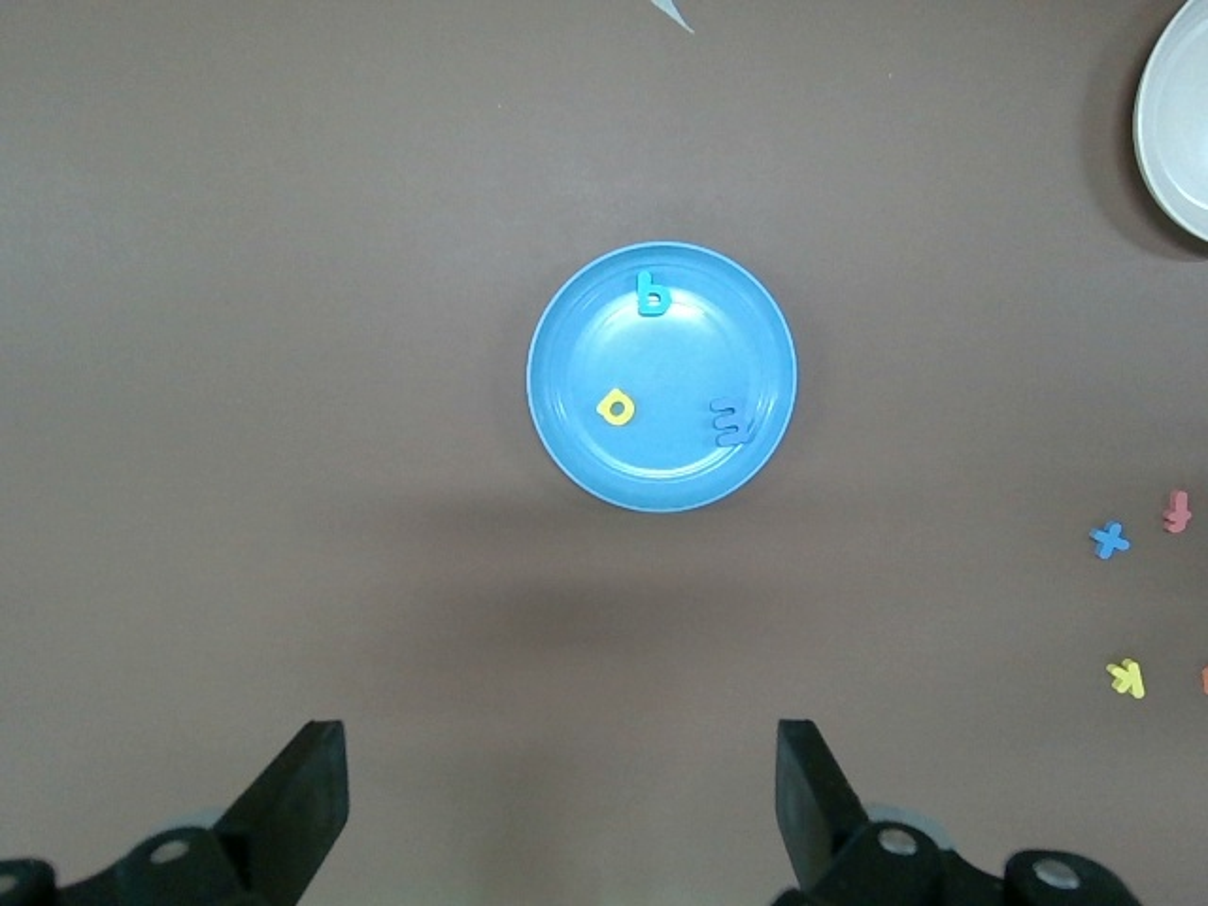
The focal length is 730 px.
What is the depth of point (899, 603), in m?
0.588
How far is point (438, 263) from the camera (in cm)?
54.2
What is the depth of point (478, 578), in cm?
58.3
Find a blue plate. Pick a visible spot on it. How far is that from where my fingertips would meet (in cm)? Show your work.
Where the fingertips would meet: at (563, 738), depth ≈ 16.4 cm
Blue plate: at (661, 353), depth ≈ 54.7 cm
Forward = object depth - fingertip depth = 54.7 - 16.4 = 38.3 cm
Right of the fingertips ≈ 4.9 cm
Down from the fingertips ≈ -14.3 cm
Distance = √(forward² + right² + down²) = √(38.3² + 4.9² + (-14.3)²) = 41.2 cm
